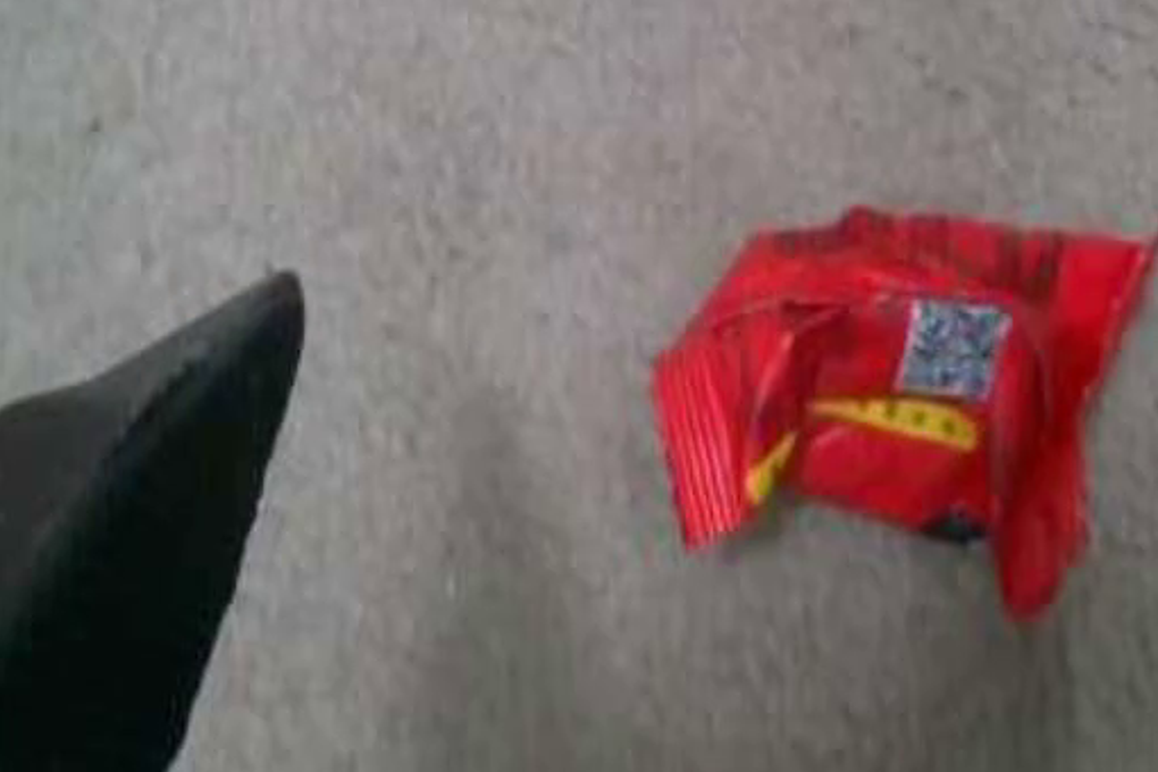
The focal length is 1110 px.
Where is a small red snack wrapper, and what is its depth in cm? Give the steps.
Position in the image: (886, 366)
Edges: (683, 332), (1081, 417)
Span in the image = √((1081 − 683)² + (417 − 332)²) = 407 px
True span ≈ 5.2 cm
Distance = focal length × true span / span in the image = 1110 × 5.2 / 407 = 14.2 cm
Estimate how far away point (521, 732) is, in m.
0.144
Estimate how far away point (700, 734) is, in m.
0.144
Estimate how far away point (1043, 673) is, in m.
0.147
